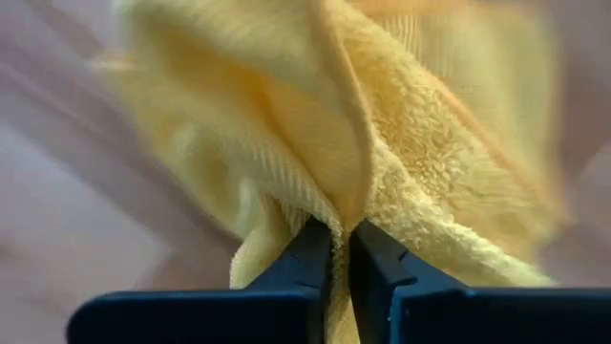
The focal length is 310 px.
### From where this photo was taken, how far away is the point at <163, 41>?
Around 114 millimetres.

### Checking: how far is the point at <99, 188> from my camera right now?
Around 135 millimetres.

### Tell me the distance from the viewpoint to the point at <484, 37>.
Around 123 millimetres.

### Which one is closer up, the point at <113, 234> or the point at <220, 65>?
The point at <220, 65>.

